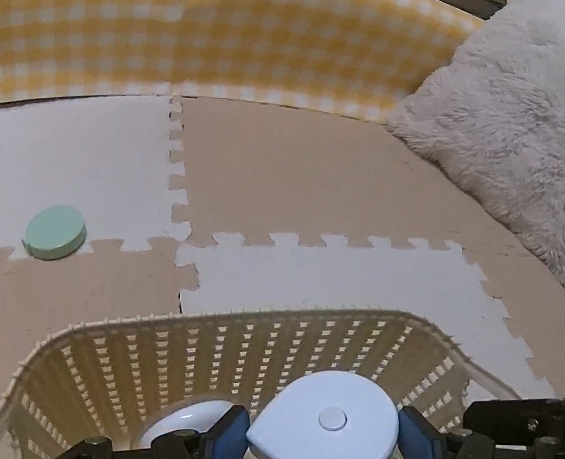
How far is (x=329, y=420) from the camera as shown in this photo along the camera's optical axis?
0.123 meters

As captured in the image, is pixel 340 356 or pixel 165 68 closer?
pixel 340 356

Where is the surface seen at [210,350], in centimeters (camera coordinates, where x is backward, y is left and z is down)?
(-16.0, 3.0, 4.9)

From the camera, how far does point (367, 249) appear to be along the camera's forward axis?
36.2cm

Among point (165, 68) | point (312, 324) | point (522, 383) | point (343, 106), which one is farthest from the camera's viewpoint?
point (343, 106)

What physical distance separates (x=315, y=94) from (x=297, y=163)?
0.183m

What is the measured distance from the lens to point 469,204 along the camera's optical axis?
49.3cm

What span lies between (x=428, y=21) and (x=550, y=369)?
18.36 inches

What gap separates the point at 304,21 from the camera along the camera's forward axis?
0.473 m

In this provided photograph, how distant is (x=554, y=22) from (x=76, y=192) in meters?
0.594

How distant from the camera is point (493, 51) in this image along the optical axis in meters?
0.463

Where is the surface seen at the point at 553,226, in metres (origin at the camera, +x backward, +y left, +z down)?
(-0.417, -0.327, -0.020)

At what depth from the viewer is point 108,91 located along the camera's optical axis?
488 millimetres

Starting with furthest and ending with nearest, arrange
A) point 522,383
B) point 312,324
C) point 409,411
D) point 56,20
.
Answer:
1. point 56,20
2. point 522,383
3. point 312,324
4. point 409,411

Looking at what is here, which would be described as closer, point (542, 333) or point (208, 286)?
point (208, 286)

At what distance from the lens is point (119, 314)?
0.251 metres

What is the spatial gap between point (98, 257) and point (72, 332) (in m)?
0.168

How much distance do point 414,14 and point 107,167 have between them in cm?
42.7

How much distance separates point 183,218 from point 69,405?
211 millimetres

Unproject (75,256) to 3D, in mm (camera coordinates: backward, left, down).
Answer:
(-281, 158, 13)

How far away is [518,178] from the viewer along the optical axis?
43.7 centimetres

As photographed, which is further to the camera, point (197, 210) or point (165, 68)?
point (165, 68)

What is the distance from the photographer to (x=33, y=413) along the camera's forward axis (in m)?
0.119
